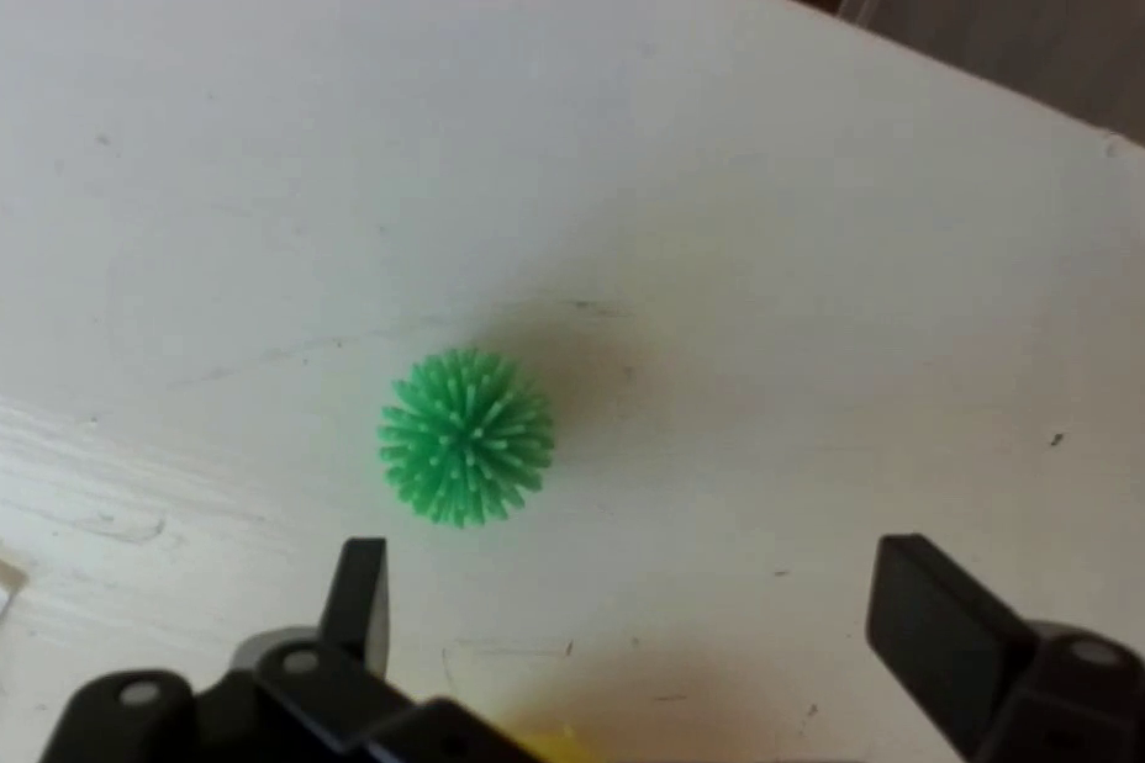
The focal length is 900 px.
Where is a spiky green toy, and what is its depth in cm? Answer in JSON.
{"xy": [467, 436], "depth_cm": 19.1}
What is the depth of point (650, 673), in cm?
22.8
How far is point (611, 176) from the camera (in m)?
0.206
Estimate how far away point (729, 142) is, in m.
0.204
